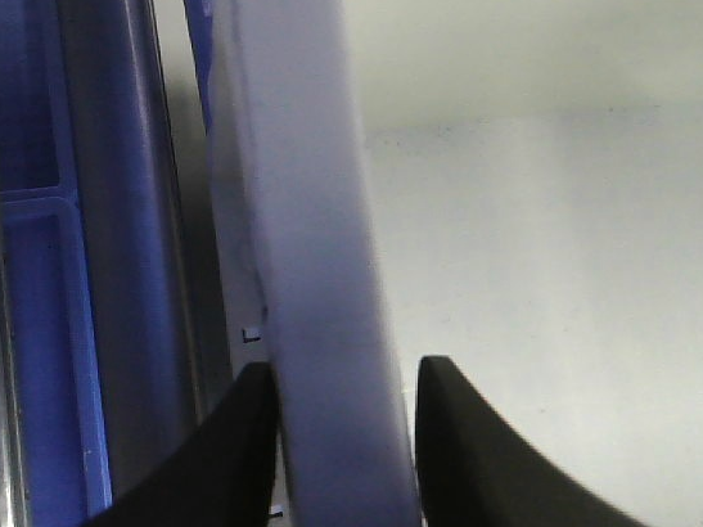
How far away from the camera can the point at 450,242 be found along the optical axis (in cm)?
30.9

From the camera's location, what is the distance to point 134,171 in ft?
0.888

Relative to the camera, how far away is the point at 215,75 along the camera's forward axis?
0.110 meters

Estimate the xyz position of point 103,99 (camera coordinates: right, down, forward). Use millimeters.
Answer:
(-111, -73, 282)

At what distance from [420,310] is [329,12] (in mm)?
221

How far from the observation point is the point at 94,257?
0.895 feet

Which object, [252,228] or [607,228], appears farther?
[607,228]

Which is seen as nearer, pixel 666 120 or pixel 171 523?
pixel 171 523

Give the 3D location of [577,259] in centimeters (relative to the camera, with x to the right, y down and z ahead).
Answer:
(11.4, -0.2, 32.2)

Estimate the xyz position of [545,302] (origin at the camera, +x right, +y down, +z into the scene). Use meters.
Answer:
(0.095, 0.019, 0.314)

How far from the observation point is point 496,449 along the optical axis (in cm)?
8.5

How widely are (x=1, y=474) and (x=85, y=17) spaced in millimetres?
199

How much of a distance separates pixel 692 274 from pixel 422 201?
0.151 metres

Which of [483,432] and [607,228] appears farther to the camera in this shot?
[607,228]

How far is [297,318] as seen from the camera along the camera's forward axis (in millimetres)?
89

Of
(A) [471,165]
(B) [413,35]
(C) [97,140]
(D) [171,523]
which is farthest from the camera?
(A) [471,165]

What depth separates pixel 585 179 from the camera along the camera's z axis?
0.328m

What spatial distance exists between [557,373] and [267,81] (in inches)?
10.05

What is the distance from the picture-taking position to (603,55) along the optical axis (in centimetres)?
26.6

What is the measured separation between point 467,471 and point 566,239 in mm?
261

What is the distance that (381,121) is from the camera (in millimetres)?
295

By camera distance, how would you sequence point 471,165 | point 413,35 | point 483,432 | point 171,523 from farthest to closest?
1. point 471,165
2. point 413,35
3. point 483,432
4. point 171,523

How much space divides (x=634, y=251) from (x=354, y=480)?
28.4 cm
